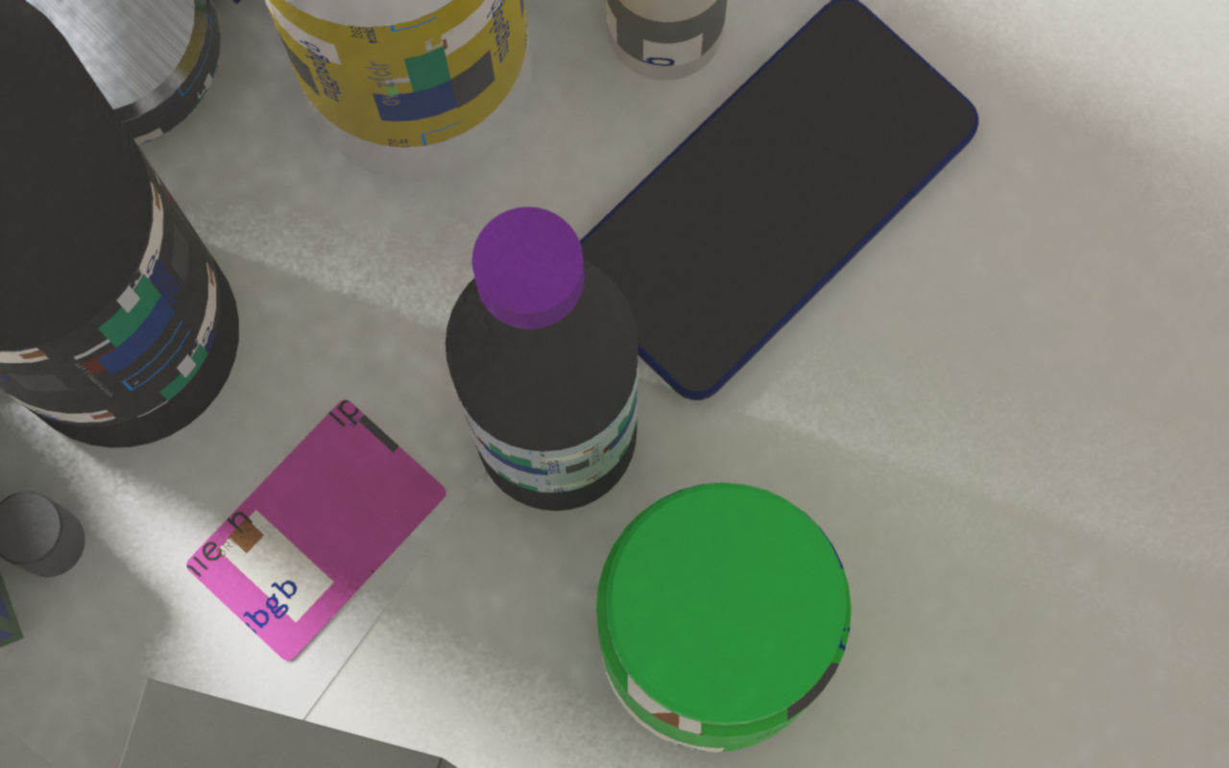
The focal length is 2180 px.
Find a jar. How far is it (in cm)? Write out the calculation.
Position in the image: (721, 615)
Edge pixels: (628, 524), (809, 705)
Apparent size = √((809 - 628)² + (705 - 524)²) = 256 px
Actual size ≈ 8.2 cm
Distance = focal length · actual size / apparent size = 2180 · 8.2 / 256 = 69.8 cm
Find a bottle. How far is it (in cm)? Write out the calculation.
Position in the image: (544, 363)
Edge pixels: (446, 358), (637, 358)
Apparent size = 637 - 446 = 191 px
Actual size ≈ 5.8 cm
Distance = focal length · actual size / apparent size = 2180 · 5.8 / 191 = 66.2 cm
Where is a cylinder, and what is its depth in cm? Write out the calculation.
Position in the image: (39, 535)
Edge pixels: (42, 494), (42, 576)
Apparent size = 576 - 494 = 82 px
Actual size ≈ 3.1 cm
Distance = focal length · actual size / apparent size = 2180 · 3.1 / 82 = 82.4 cm
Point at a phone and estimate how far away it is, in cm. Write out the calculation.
Position in the image: (777, 194)
Edge pixels: (701, 124), (843, 267)
Apparent size = √((843 - 701)² + (267 - 124)²) = 202 px
Actual size ≈ 7.7 cm
Distance = focal length · actual size / apparent size = 2180 · 7.7 / 202 = 83.1 cm
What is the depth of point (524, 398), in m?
0.653
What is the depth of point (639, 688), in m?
0.696
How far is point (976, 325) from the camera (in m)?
0.820
